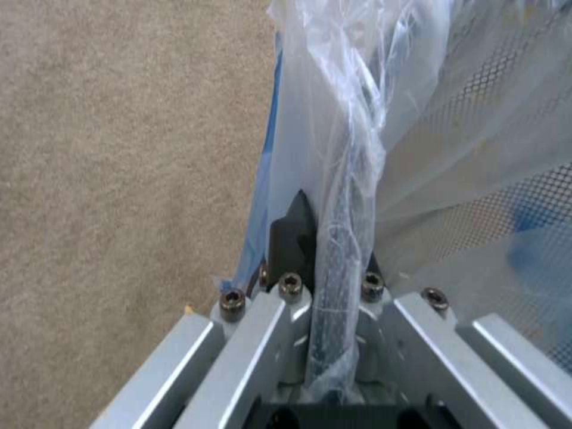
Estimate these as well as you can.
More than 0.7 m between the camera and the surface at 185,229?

No.

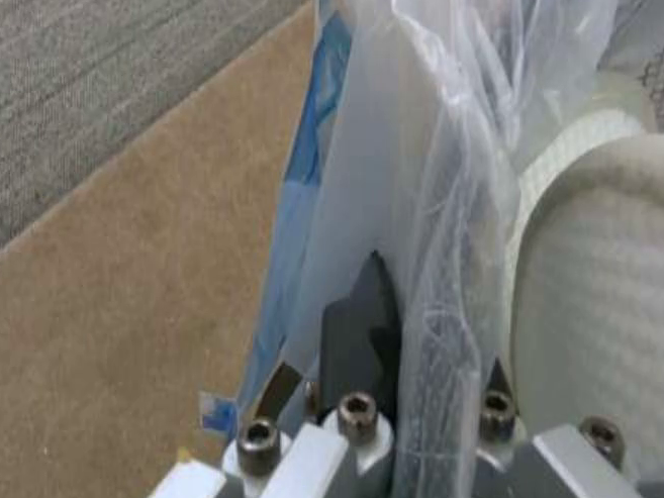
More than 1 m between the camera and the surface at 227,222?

No.

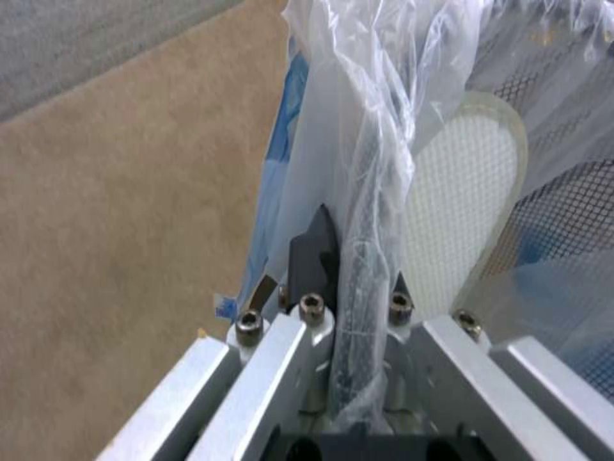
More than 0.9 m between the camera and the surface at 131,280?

No.

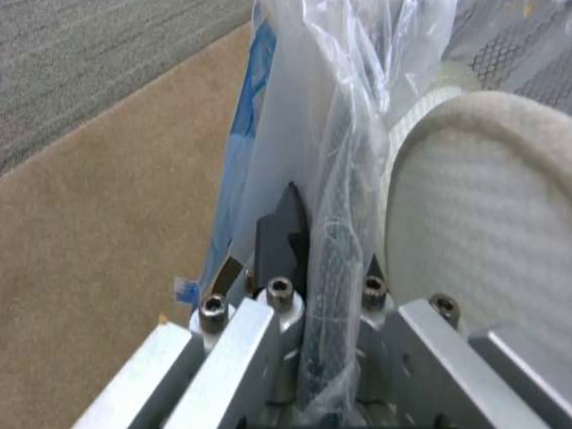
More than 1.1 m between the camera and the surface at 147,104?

No.

